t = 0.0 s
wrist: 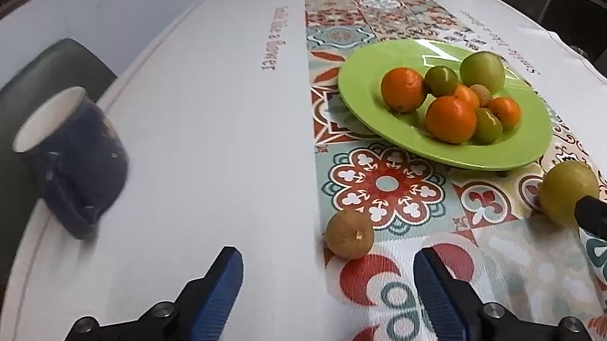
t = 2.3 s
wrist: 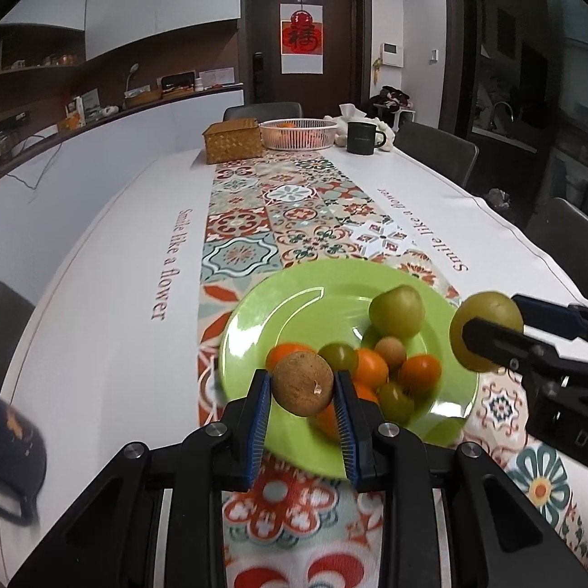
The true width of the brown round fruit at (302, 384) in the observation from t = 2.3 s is 2.6 cm.
